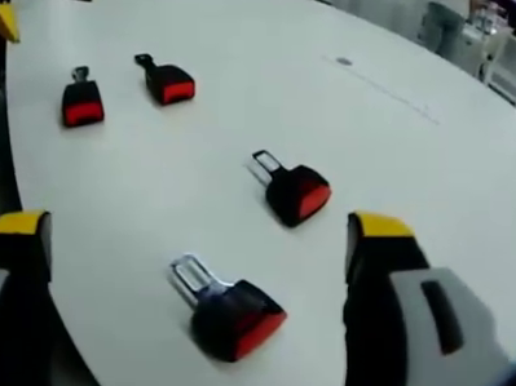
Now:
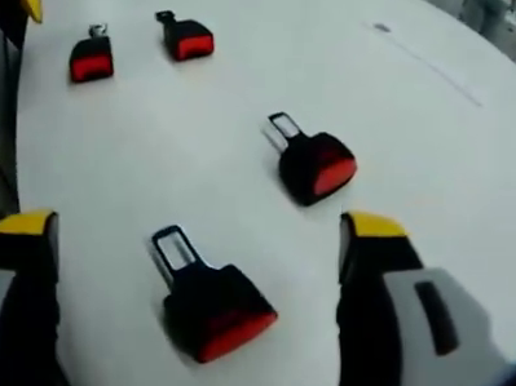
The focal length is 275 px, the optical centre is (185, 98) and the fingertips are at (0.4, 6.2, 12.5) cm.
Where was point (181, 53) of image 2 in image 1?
[166, 98]
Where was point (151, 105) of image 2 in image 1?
[144, 147]
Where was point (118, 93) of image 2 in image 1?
[111, 137]
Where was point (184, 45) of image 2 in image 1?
[168, 91]
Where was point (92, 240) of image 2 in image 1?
[113, 273]
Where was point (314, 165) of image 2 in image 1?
[296, 193]
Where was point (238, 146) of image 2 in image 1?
[227, 181]
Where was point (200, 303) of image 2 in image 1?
[223, 312]
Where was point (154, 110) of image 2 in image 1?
[148, 152]
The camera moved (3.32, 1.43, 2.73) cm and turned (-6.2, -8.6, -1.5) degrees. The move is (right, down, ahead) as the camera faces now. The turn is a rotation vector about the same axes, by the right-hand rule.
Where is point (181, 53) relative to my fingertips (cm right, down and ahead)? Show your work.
In image 1: (166, 98)
Lens distortion: small
Without the rotation = (166, 98) rotated by (6.2, 8.6, 1.5) degrees = (208, 68)
Shift in x = 208 − 181 = 27 px
Pixels from centre = 208 − 185 = 23 px
Depth = (focal length × move right − pixels from centre × move ahead) ÷ shift = (275 × 3.32 − 23 × 2.73) ÷ 27 = (913 − 62.79) ÷ 27 = 850.21 ÷ 27 = 31.5 cm
Right of the camera = (x − centre x) × depth ÷ focal length = (181 − 185) × 31.5 ÷ 275 = -0.5 cm
Down from the camera = (y − centre y) × depth ÷ focal length = (53 − 98) × 31.5 ÷ 275 = -5.2 cm
From the fingertips = (right, down, depth) − fingertips = (-0.5, -5.2, 31.5) − (0.4, 6.2, 12.5) = (-0.9, -11.4, 19.0) cm
Between the fingers? no
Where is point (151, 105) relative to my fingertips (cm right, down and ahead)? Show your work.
In image 1: (144, 147)
Lens distortion: small
Without the rotation = (144, 147) rotated by (6.2, 8.6, 1.5) degrees = (185, 116)
Shift in x = 185 − 151 = 34 px
Pixels from centre = 185 − 185 = 0 px
Depth = (focal length × move right − pixels from centre × move ahead) ÷ shift = (275 × 3.32 − 0 × 2.73) ÷ 34 = (913 − 0) ÷ 34 = 913 ÷ 34 = 26.9 cm
Right of the camera = (x − centre x) × depth ÷ focal length = (151 − 185) × 26.9 ÷ 275 = -3.3 cm
Down from the camera = (y − centre y) × depth ÷ focal length = (105 − 98) × 26.9 ÷ 275 = 0.7 cm
From the fingertips = (right, down, depth) − fingertips = (-3.3, 0.7, 26.9) − (0.4, 6.2, 12.5) = (-3.7, -5.5, 14.4) cm
Between the fingers? no
